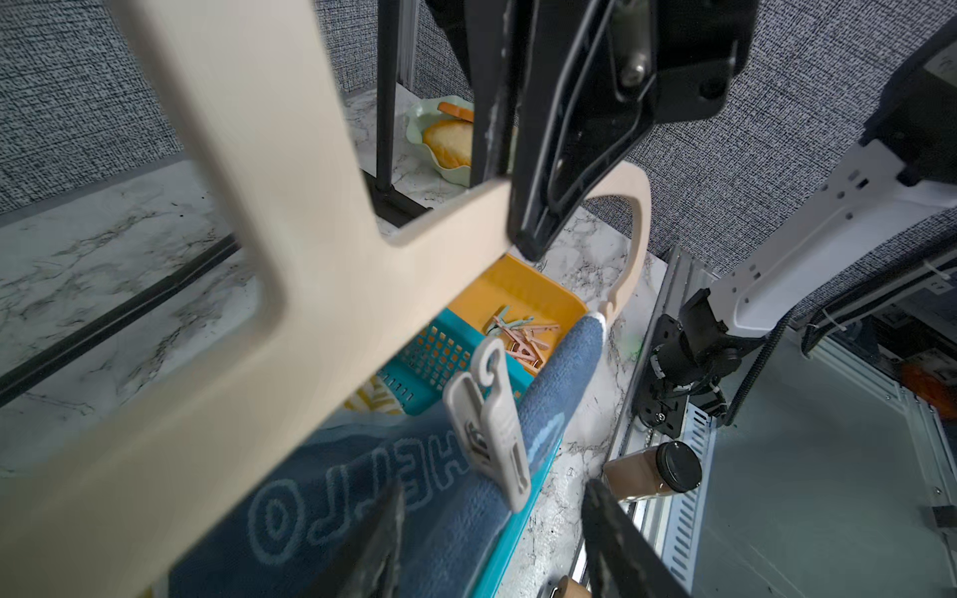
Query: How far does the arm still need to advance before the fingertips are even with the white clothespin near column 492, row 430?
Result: 0.3 in
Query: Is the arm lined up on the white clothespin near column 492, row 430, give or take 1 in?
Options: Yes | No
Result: Yes
